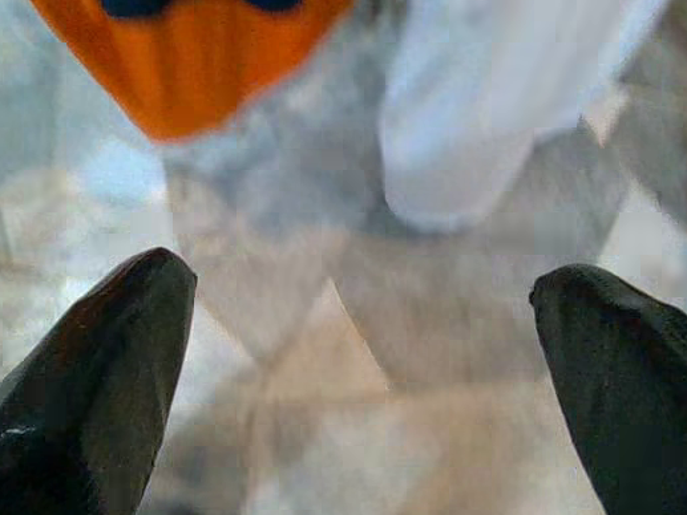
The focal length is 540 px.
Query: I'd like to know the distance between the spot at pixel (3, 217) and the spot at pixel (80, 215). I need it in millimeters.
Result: 114 millimeters
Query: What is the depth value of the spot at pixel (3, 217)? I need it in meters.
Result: 0.753 meters
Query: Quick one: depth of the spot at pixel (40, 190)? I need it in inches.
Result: 30.3 inches
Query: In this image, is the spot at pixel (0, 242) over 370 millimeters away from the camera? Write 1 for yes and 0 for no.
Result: 1
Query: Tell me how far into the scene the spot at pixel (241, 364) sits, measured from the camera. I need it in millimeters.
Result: 686 millimeters
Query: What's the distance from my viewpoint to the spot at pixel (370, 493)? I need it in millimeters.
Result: 641 millimeters
